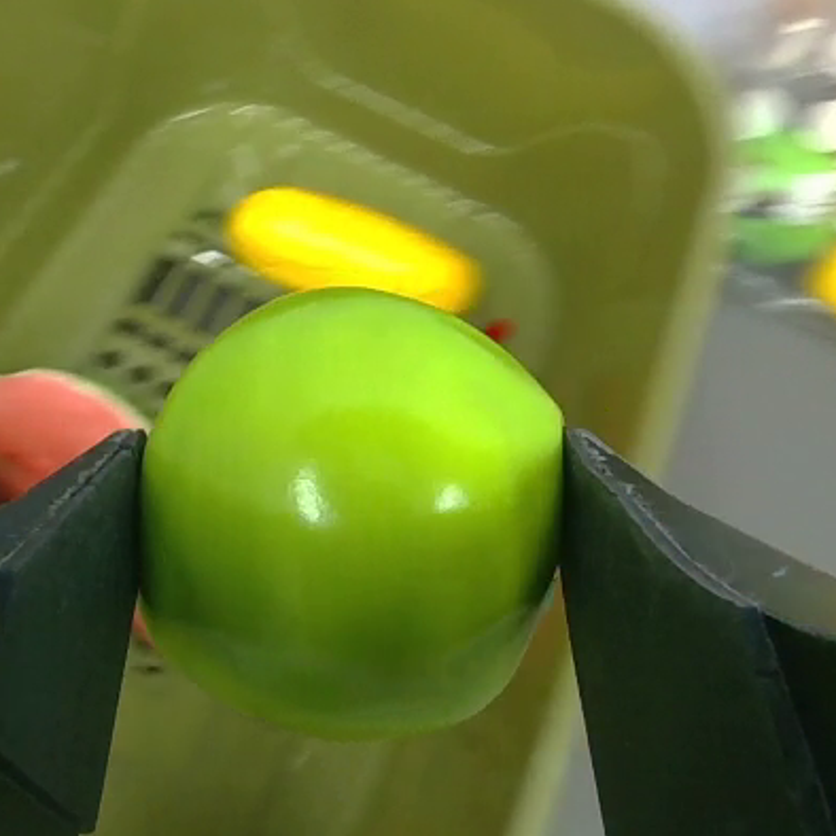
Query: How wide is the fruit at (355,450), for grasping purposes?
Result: Roughly 6.5 centimeters.
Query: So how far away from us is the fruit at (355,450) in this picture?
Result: Roughly 12.0 centimeters.
